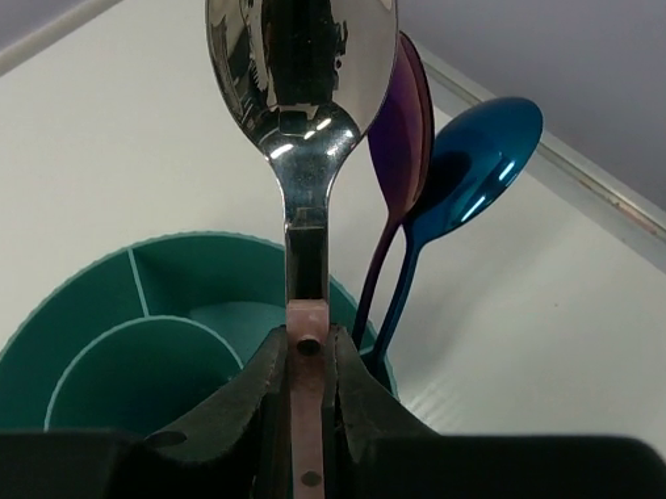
est. distance the surface at column 665, row 357 to the surface at column 661, row 15 (centimeters) = 17
more remote of the surface at column 661, row 15 and the surface at column 99, row 405 = surface at column 661, row 15
sensor-to-surface at column 665, row 357 distance (centimeters) = 26
more distant of the surface at column 290, row 233 / the surface at column 566, row 91 = surface at column 566, row 91
the surface at column 99, row 405 to the surface at column 566, row 91 straight line (centimeters) = 32
dist the surface at column 290, row 233 to the surface at column 497, row 237 (centimeters) = 21
distance camera to the surface at column 586, row 61 (centimeters) = 31
estimated depth of the surface at column 497, row 237 (centimeters) = 30
